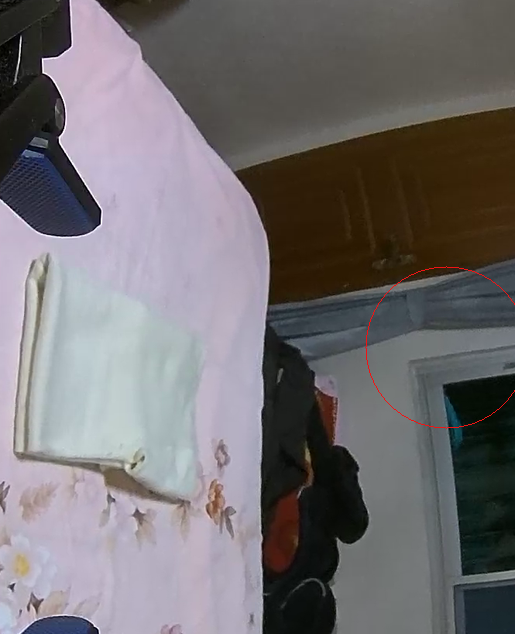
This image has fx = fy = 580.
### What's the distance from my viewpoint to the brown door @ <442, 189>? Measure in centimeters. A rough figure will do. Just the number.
258

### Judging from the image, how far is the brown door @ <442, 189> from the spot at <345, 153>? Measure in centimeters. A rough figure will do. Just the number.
55

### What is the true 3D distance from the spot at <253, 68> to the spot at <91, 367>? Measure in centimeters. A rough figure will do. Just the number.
239

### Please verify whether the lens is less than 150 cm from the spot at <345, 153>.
no

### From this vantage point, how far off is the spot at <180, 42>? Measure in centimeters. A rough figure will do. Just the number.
239

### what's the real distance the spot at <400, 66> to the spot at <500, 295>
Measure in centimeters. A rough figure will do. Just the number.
121

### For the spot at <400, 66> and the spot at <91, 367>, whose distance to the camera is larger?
spot at <400, 66>

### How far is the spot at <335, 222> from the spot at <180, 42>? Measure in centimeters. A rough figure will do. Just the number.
111

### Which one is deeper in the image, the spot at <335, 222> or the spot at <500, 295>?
spot at <335, 222>

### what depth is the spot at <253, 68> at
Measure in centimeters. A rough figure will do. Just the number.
257

